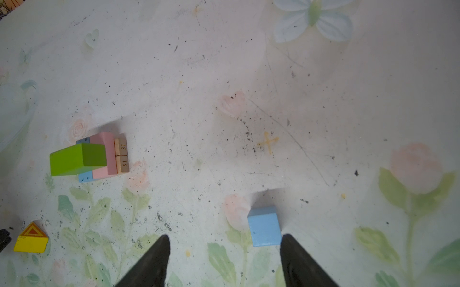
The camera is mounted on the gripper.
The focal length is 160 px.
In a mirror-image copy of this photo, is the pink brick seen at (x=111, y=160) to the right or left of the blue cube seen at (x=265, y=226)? right
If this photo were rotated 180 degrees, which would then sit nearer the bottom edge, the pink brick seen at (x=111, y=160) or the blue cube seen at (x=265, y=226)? the pink brick
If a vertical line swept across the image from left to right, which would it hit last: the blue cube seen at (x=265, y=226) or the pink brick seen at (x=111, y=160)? the blue cube
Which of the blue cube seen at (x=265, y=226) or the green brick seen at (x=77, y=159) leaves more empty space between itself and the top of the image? the blue cube
